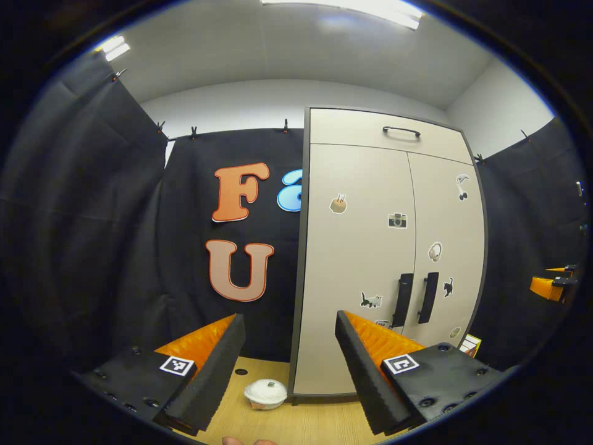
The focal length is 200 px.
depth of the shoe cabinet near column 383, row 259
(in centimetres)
About 41.9 centimetres
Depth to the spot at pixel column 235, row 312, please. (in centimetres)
About 80.9 centimetres
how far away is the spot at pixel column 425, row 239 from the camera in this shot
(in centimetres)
About 41.7 centimetres
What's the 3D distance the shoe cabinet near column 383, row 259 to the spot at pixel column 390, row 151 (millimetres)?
About 320 millimetres
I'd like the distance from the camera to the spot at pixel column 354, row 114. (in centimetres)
About 50.3 centimetres
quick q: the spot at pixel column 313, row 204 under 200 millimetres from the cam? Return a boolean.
False
